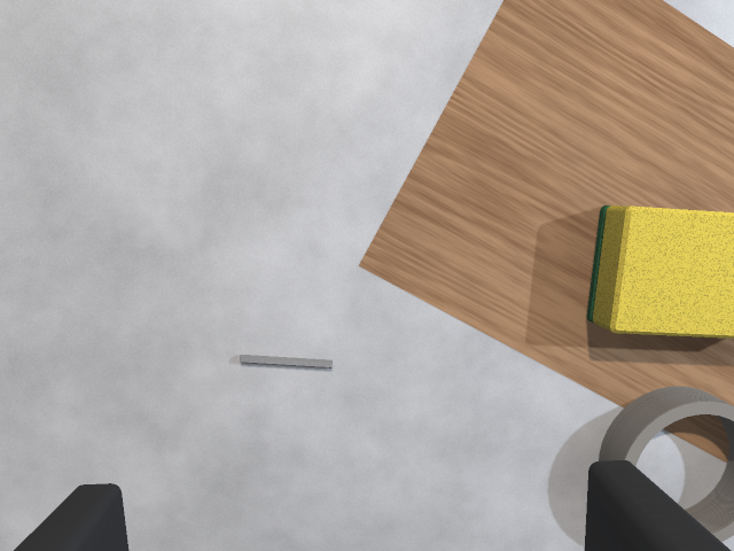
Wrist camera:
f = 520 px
Question: Estimate how far from the lens the surface at (288,75) is.
[a] 2.4in
[b] 1.1in
[c] 10.7in
[d] 5.0in
Answer: c

Question: How far off is the sponge @ (663,272) from whoever took this picture?
[a] 10.7in
[b] 16.4in
Answer: a

Question: Between the sponge @ (663,272) and the surface at (653,375), how far is it?
[a] 2.1in
[b] 3.0in
[c] 1.4in
Answer: b

Question: What is the distance between the camera and the surface at (653,375)?
[a] 5.1in
[b] 19.1in
[c] 7.9in
[d] 12.3in
Answer: d

Question: How far does the camera sit from the surface at (549,140)?
[a] 11.3in
[b] 22.7in
[c] 5.6in
Answer: a

